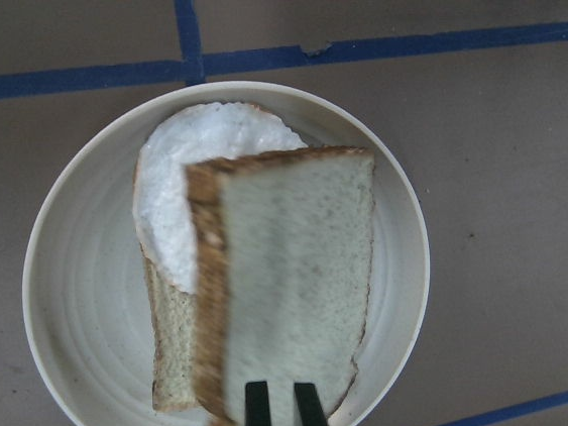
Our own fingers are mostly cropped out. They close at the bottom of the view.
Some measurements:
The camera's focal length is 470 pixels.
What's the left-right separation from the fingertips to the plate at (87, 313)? 8.9 cm left.
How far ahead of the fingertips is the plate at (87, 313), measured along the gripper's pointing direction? Approximately 6.8 cm.
